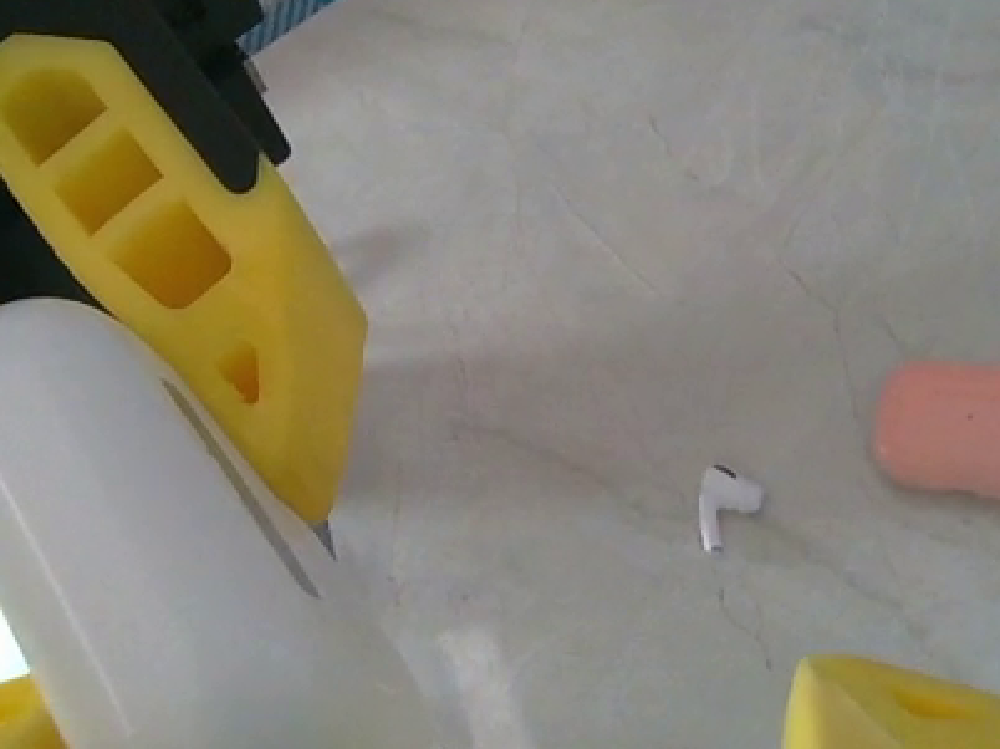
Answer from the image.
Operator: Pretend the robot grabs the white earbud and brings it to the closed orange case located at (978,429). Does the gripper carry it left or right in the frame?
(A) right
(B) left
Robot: A
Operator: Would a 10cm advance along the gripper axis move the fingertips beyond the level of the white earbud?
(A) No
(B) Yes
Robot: A
